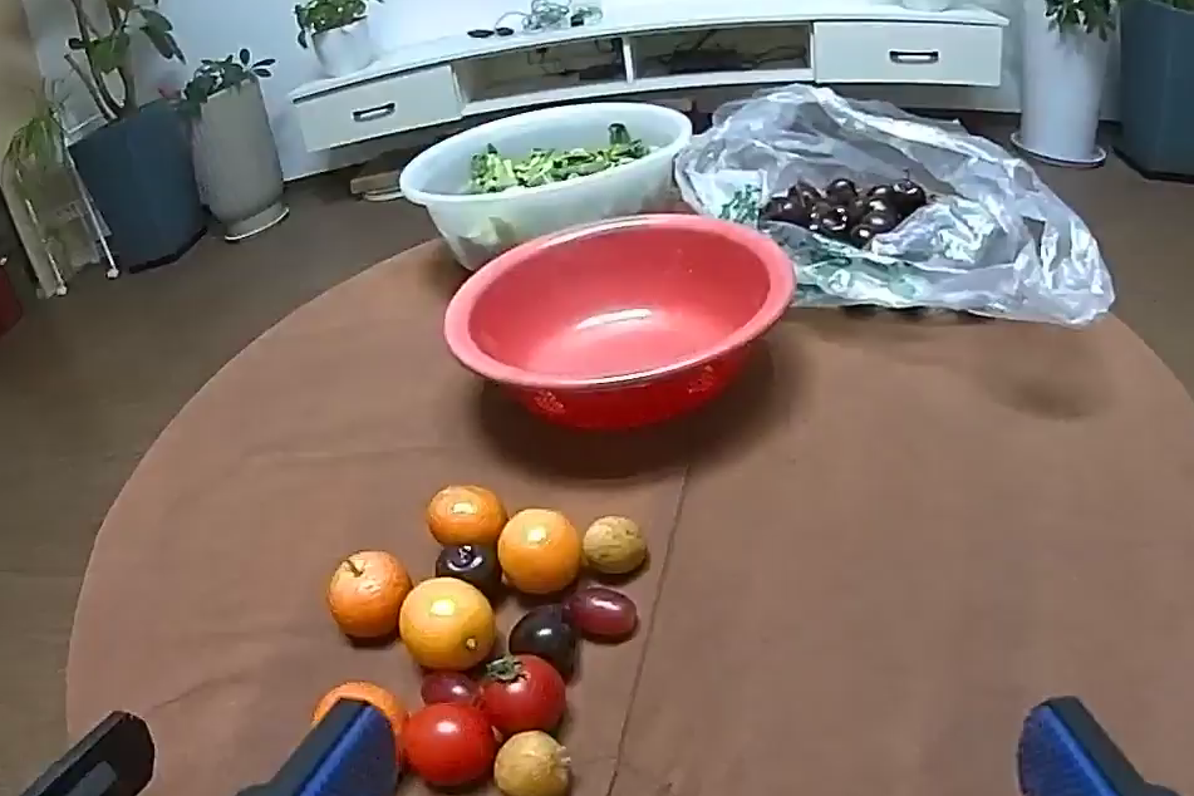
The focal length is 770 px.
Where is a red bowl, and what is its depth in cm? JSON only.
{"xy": [628, 320], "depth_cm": 48.9}
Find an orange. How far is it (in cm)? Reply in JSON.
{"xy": [537, 543], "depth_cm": 31.8}
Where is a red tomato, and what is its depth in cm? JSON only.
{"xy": [447, 741], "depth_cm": 25.3}
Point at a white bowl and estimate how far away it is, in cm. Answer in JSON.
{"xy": [482, 225], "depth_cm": 50.8}
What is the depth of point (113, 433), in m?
1.365
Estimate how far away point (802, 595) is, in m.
0.324
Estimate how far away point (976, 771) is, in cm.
25.5
